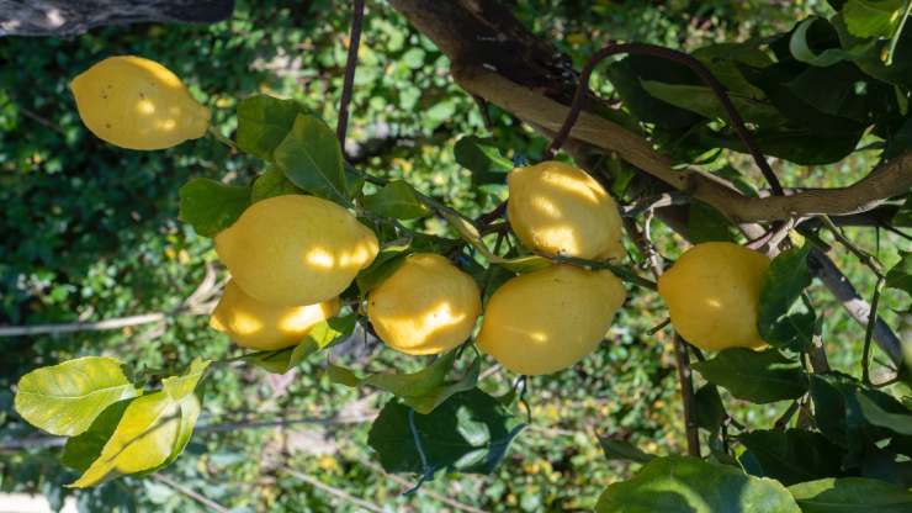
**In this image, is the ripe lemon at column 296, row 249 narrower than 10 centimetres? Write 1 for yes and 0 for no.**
1

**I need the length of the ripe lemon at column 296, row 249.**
8.2 centimetres, roughly.

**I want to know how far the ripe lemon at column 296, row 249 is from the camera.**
I'd estimate 68.0 centimetres.

